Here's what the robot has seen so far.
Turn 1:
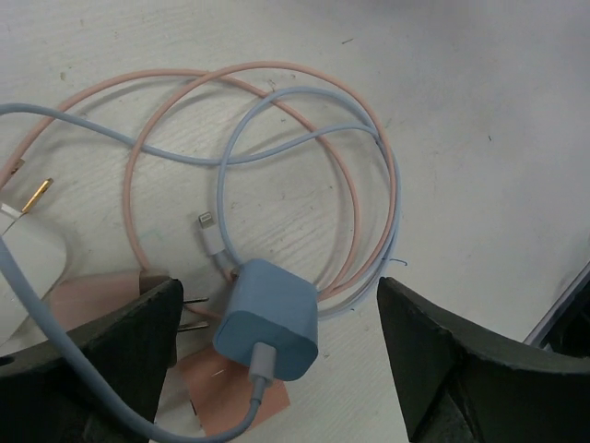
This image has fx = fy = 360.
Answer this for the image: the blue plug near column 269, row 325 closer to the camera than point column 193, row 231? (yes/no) Yes.
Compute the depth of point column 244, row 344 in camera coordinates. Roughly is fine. 145 mm.
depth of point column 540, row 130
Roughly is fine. 313 mm.
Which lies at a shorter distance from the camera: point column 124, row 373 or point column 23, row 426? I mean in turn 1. Point column 23, row 426.
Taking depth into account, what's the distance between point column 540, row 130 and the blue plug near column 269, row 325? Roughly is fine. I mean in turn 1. 307 mm.
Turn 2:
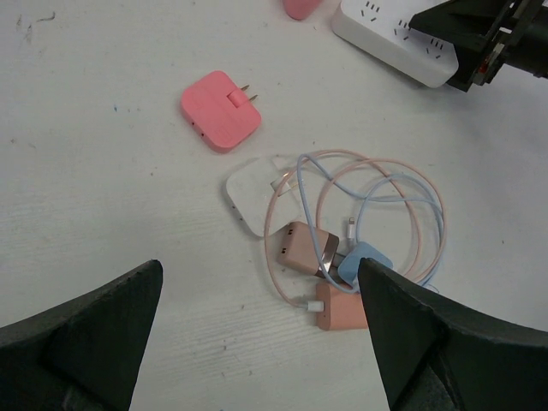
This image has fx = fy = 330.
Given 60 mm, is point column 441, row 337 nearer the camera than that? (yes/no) No.
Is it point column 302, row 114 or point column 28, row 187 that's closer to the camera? Point column 28, row 187.
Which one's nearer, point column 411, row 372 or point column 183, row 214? Point column 411, row 372.
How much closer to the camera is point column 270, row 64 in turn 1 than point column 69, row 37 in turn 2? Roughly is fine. 76 mm.
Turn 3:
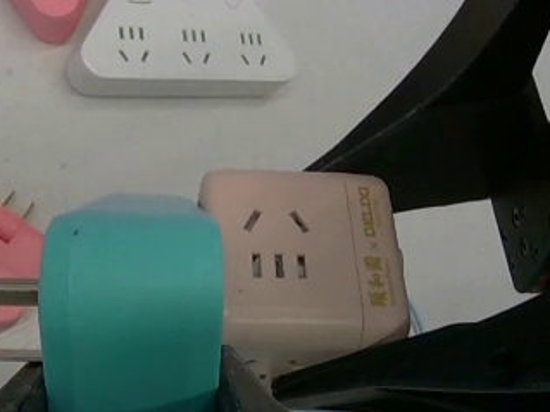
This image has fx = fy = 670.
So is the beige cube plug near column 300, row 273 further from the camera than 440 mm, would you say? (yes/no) No.
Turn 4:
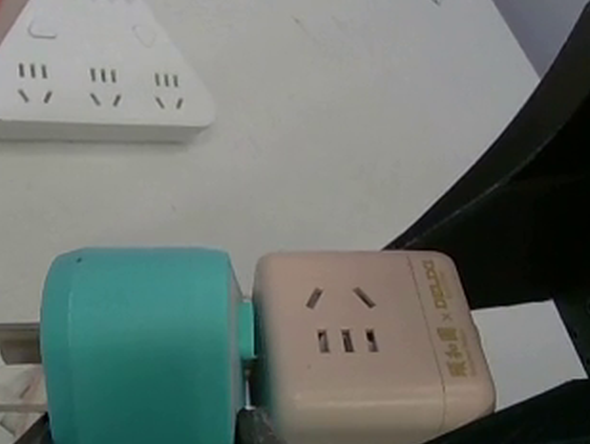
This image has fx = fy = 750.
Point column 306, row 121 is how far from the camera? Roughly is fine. 554 mm.
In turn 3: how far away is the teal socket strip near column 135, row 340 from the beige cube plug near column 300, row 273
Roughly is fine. 83 mm.
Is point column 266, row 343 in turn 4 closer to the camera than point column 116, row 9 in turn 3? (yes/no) Yes.
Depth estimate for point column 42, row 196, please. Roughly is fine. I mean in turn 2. 251 mm.
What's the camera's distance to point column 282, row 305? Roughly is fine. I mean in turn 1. 153 mm.
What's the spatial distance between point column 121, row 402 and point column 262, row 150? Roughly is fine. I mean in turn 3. 349 mm.
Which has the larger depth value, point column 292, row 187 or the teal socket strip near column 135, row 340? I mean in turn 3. Point column 292, row 187.
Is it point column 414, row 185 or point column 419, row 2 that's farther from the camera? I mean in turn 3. Point column 419, row 2.
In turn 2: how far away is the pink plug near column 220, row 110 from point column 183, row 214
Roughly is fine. 97 mm.
